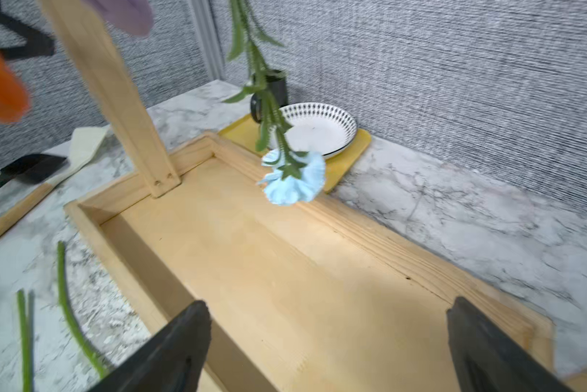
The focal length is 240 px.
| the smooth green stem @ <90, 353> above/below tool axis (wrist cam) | down: 193 millimetres |
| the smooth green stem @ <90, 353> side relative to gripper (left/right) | left |
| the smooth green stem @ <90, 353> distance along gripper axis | 94 millimetres |
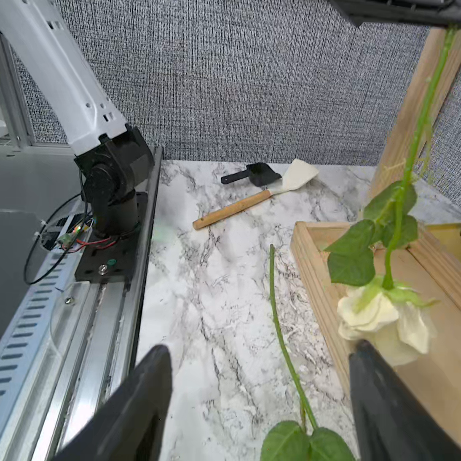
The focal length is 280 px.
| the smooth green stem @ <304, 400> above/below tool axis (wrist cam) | down: 217 millimetres |
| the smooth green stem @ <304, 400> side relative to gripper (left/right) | right |
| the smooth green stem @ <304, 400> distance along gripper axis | 115 millimetres |
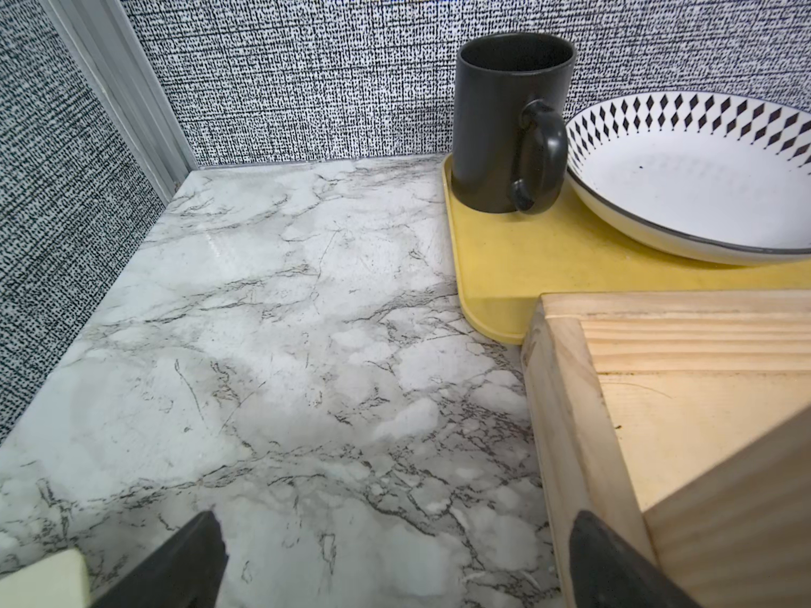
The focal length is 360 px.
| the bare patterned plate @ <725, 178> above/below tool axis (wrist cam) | up: 59 millimetres |
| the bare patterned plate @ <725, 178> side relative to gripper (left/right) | right |
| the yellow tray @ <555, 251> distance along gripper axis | 189 millimetres |
